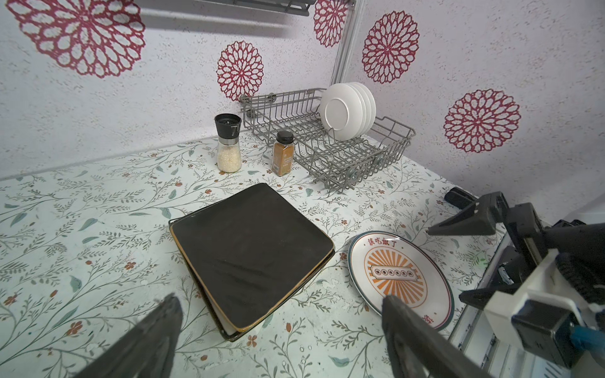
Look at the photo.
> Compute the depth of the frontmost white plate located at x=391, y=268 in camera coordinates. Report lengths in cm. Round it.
about 40 cm
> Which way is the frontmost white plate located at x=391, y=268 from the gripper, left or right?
right
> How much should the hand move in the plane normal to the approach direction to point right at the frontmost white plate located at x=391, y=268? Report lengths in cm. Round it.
right by 21 cm and down by 22 cm
